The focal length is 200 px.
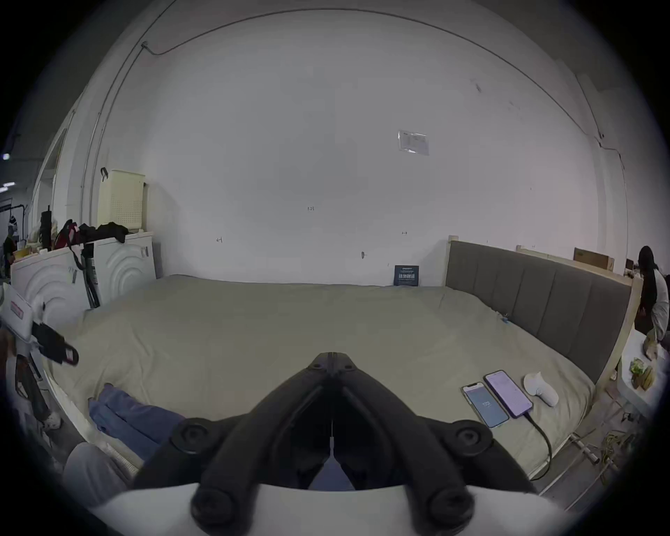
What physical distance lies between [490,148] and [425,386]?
1774 mm

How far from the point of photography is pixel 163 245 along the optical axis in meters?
1.196

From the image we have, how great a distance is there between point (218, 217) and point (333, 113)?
1.046 meters

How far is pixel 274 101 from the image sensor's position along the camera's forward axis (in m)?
1.018

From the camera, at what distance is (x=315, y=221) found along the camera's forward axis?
1.198 metres

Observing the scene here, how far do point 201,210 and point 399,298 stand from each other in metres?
1.397

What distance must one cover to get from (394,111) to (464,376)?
151.7 centimetres

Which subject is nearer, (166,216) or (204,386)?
(204,386)

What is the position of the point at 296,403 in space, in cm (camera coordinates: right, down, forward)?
(-1.4, 5.1, 6.2)

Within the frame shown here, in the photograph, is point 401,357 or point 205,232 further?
point 205,232

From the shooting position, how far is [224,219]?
1.178 m

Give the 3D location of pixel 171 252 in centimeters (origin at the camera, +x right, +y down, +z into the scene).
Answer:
(-128.9, -12.9, 120.9)

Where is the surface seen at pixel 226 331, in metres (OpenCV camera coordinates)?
(-0.363, 0.210, 0.577)

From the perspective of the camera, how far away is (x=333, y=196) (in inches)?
46.11

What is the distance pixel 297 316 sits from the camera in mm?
744

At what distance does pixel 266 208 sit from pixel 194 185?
2.069ft

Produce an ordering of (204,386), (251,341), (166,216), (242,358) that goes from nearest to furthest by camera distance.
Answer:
(204,386) → (242,358) → (251,341) → (166,216)

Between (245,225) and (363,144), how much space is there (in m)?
0.925

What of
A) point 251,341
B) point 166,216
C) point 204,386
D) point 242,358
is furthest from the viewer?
point 166,216

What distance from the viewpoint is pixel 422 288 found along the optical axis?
113.5cm

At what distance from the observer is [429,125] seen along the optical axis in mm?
1068

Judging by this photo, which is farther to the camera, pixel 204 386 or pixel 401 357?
pixel 401 357

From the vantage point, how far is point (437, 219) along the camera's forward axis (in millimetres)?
1209
